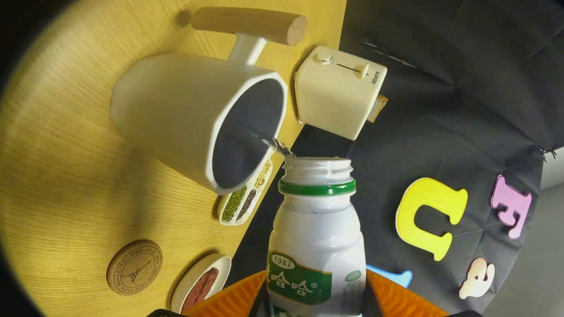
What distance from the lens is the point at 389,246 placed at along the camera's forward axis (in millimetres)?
712

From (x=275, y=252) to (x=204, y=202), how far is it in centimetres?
30.0

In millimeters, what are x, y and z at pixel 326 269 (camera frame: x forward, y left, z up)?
(89, -19, -58)

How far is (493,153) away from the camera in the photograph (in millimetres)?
791

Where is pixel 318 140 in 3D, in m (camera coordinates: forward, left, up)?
(0.844, -0.137, 0.082)

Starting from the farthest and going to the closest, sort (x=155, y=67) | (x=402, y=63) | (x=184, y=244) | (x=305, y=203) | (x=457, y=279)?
1. (x=402, y=63)
2. (x=457, y=279)
3. (x=184, y=244)
4. (x=155, y=67)
5. (x=305, y=203)

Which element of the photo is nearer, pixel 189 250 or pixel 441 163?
pixel 189 250

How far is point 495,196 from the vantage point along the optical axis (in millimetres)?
728

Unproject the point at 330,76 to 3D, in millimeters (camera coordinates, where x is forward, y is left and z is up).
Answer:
(466, -100, 214)

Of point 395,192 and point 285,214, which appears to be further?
point 395,192

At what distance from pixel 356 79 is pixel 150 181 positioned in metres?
0.451

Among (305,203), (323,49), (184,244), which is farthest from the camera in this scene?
(323,49)

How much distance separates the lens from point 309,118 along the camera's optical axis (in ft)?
2.023

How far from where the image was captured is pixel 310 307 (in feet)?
0.289

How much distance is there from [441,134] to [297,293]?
1052 millimetres

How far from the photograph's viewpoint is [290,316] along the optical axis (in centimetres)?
9.4

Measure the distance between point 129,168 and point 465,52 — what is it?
1.261 metres

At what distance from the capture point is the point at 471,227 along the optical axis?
70.0 centimetres

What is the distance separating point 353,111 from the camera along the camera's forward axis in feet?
1.591

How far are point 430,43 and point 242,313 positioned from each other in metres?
1.244

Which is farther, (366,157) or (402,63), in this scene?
(402,63)

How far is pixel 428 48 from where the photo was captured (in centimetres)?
81.5

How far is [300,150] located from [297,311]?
0.759 meters
